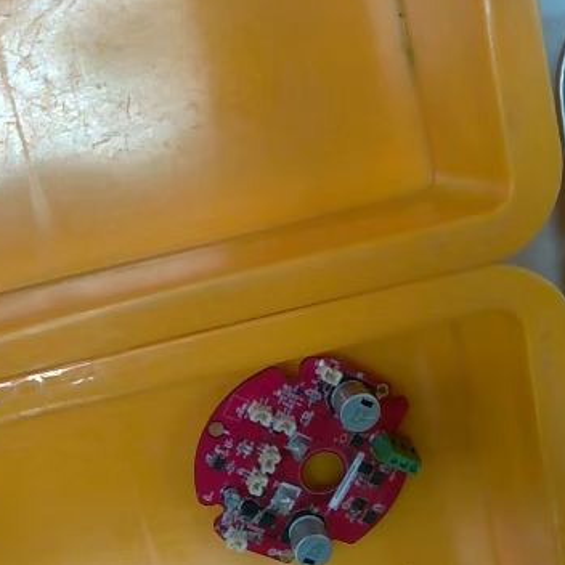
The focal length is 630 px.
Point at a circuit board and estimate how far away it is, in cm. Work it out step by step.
Location: (254, 455)
Edge pixels: (196, 486), (397, 433)
Size in pixels = √((397 - 196)² + (486 - 433)²) = 208 px
Physical size ≈ 8.5 cm
Depth = focal length × physical size / size in pixels = 630 × 8.5 / 208 = 25.7 cm
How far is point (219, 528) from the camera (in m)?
0.262
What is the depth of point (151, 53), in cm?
23.7
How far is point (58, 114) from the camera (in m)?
0.240
